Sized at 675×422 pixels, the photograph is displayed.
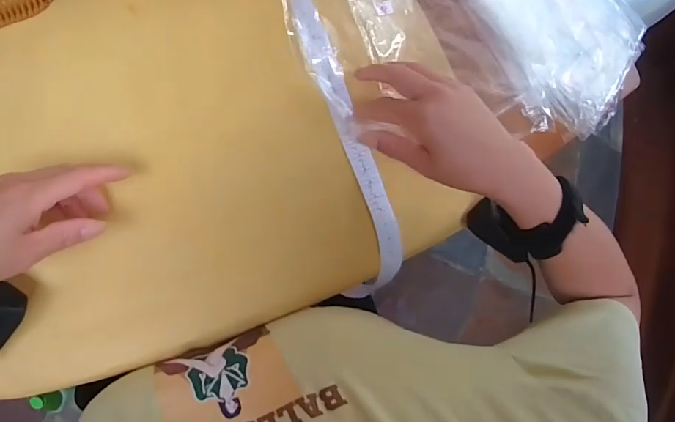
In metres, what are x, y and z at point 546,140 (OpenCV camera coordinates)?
(0.213, -0.058, 0.412)

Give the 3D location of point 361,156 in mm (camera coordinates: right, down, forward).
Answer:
(20, -44, 368)

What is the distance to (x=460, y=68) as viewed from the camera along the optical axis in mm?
405

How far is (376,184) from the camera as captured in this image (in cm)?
36.7

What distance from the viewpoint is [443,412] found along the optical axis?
23.6cm

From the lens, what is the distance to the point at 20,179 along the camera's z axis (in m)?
0.215

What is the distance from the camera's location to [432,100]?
311 mm

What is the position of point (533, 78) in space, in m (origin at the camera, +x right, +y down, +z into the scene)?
(0.212, -0.123, 0.427)

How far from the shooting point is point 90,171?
0.819 feet

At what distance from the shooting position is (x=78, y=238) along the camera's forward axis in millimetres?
250

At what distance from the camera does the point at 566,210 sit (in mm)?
312

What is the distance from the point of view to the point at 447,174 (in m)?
0.312
